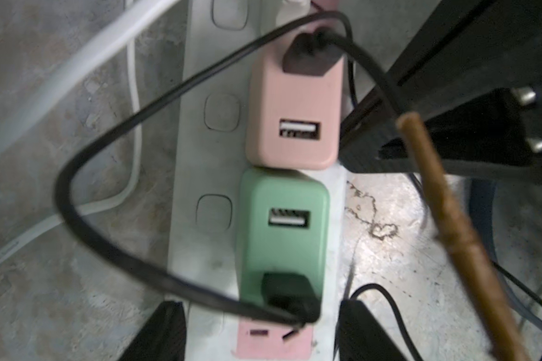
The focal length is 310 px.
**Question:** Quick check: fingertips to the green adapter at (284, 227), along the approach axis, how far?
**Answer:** It's 0.010 meters.

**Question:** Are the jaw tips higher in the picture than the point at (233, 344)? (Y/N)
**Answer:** Y.

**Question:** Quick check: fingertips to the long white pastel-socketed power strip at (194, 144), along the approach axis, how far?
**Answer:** It's 0.056 meters.

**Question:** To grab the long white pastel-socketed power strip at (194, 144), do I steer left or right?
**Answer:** Going by the photo, left.

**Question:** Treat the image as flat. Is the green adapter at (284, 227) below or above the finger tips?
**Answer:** In the image, the green adapter at (284, 227) is above the finger tips.

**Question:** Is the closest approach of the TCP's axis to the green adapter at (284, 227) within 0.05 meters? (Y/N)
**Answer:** Y

